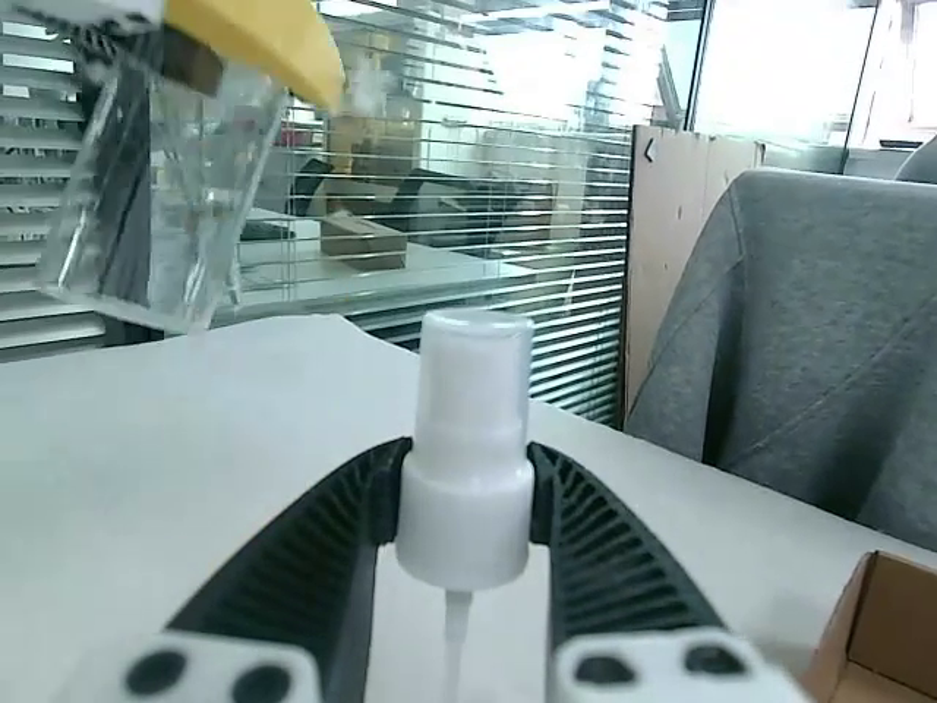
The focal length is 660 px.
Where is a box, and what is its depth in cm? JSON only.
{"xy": [366, 245], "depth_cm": 81.0}
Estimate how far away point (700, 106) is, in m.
1.18
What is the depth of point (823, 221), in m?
0.42
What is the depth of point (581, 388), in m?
1.16
